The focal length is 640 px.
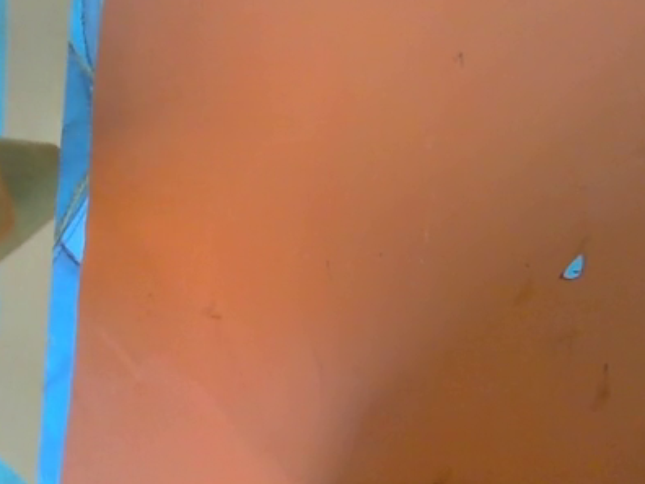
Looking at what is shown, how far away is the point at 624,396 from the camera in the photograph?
69 mm

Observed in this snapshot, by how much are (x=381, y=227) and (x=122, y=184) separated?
70mm

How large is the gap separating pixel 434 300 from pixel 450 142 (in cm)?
2.0

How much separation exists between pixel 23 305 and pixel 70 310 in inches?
8.03

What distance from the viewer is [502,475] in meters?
0.08

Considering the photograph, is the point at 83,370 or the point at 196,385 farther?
the point at 83,370

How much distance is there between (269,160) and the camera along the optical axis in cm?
10.7

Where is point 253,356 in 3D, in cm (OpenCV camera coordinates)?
(-1.2, 2.0, 10.9)

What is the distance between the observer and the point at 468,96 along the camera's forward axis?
8.3 centimetres

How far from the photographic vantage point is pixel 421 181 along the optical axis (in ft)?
0.28

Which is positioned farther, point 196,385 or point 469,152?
point 196,385

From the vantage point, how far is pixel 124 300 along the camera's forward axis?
136mm

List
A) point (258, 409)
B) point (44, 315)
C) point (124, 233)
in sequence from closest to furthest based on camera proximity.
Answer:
1. point (258, 409)
2. point (124, 233)
3. point (44, 315)

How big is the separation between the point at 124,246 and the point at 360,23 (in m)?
0.07

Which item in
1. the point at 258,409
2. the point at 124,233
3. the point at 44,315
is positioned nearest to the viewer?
the point at 258,409

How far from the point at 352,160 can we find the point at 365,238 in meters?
0.01

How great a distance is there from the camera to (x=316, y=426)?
0.319ft

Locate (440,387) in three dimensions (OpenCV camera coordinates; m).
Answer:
(0.015, 0.019, 0.083)

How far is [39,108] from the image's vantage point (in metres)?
0.31

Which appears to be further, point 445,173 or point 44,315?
point 44,315

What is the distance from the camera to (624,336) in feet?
0.23

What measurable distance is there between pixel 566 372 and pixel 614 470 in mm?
11

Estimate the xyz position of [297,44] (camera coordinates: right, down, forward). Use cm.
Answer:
(-0.4, -3.1, 10.4)
